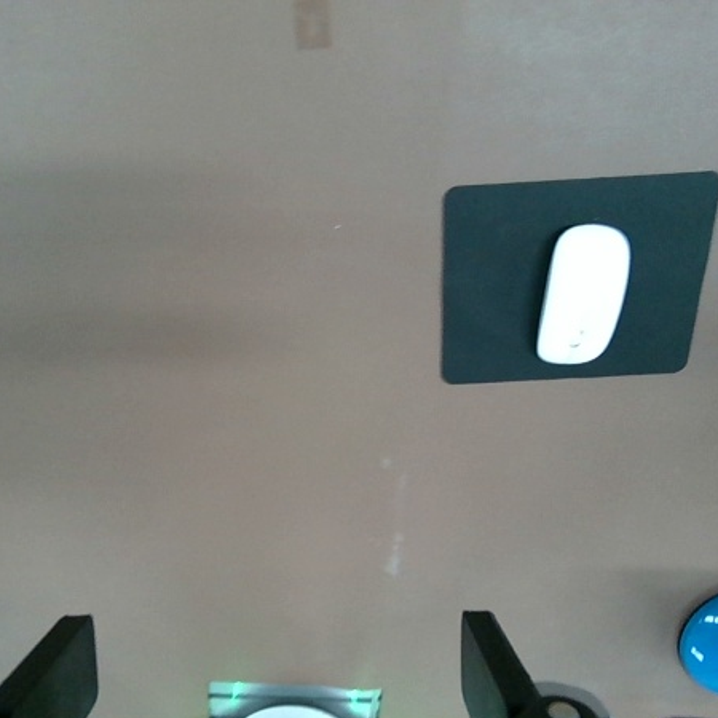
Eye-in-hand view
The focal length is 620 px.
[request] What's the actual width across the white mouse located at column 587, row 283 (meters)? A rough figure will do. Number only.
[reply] 0.06
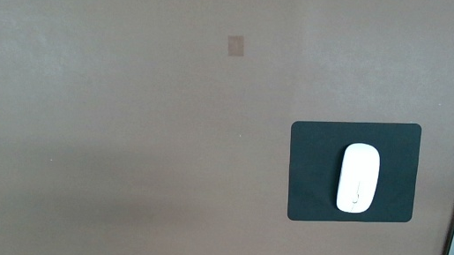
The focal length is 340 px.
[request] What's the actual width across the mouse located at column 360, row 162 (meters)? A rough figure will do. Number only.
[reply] 0.06
